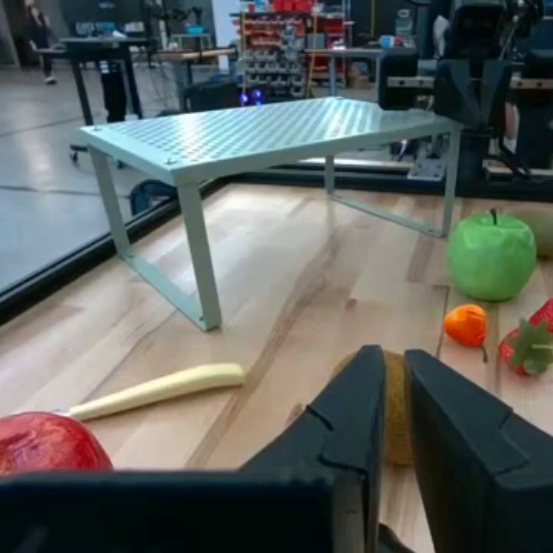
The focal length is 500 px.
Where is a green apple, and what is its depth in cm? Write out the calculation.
Location: (492, 240)
Endpoints: (449, 254), (535, 254)
Size in pixels = 535 - 449 = 86 px
Physical size ≈ 6.0 cm
Depth = focal length × physical size / size in pixels = 500 × 6.0 / 86 = 34.9 cm
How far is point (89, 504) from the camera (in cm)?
3.5
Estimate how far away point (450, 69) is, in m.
0.427
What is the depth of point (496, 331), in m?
0.326
